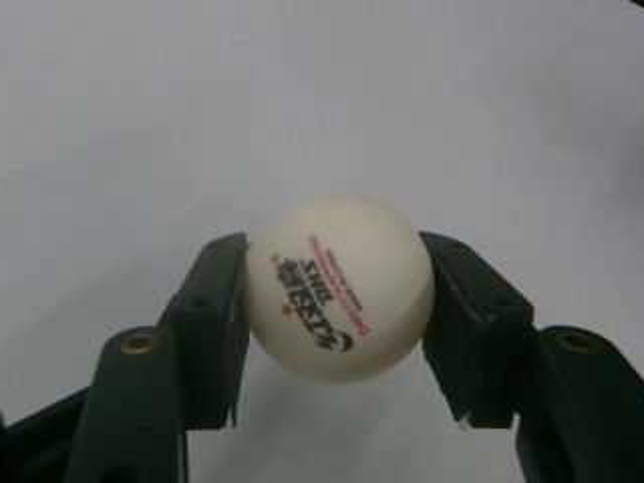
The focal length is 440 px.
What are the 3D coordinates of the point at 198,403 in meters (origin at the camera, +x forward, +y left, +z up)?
(0.068, 0.020, -0.026)

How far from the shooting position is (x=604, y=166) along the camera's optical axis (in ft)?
0.80

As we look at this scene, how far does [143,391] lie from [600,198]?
245 millimetres

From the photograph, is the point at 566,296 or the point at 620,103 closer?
the point at 566,296

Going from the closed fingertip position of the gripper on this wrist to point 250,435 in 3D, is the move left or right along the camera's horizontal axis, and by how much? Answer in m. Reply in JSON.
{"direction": "left", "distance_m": 0.023}

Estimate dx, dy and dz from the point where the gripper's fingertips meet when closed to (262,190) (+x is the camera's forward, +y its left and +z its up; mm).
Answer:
(65, 26, 29)

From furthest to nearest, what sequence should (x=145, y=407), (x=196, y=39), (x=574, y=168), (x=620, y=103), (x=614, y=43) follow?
(x=614, y=43), (x=620, y=103), (x=574, y=168), (x=196, y=39), (x=145, y=407)

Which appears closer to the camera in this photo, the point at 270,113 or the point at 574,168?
the point at 270,113

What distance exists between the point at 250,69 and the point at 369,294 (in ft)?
0.58

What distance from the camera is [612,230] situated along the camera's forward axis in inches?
8.66

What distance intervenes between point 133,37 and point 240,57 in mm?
52

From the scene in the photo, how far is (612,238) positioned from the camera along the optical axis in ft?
0.71

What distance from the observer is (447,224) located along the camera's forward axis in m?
0.20

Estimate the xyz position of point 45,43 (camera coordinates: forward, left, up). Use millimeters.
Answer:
(189, 126, 91)

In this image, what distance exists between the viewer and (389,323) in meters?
0.07

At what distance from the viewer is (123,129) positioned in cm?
17.7

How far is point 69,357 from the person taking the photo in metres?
0.13

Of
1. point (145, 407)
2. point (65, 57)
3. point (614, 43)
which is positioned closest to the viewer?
point (145, 407)

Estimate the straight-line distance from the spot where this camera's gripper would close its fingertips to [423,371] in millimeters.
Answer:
67

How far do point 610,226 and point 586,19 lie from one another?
193 mm

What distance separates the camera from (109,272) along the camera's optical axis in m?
0.14

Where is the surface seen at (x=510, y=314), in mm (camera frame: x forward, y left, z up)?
(62, -26, -10)

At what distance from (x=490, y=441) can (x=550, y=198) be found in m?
0.12

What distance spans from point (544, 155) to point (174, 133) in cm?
18.7

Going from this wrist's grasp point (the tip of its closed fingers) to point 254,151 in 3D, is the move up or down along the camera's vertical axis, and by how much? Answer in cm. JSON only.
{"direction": "up", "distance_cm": 4.6}

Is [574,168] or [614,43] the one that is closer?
[574,168]

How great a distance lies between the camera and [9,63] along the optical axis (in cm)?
17.9
